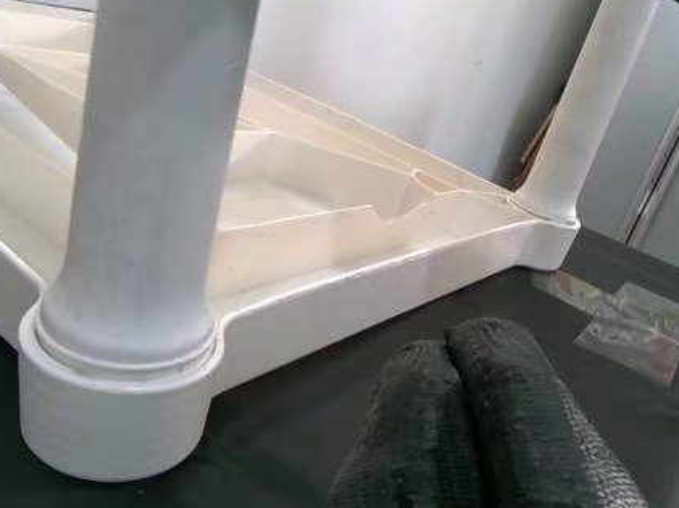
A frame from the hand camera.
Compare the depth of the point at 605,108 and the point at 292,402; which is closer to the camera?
The point at 292,402.
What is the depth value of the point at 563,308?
Roughly 44.7 centimeters.
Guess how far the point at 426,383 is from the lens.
Roughly 7.6 centimeters.
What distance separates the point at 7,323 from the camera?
Roughly 24.1 centimeters.
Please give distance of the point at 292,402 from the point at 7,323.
Roughly 10.6 centimeters.
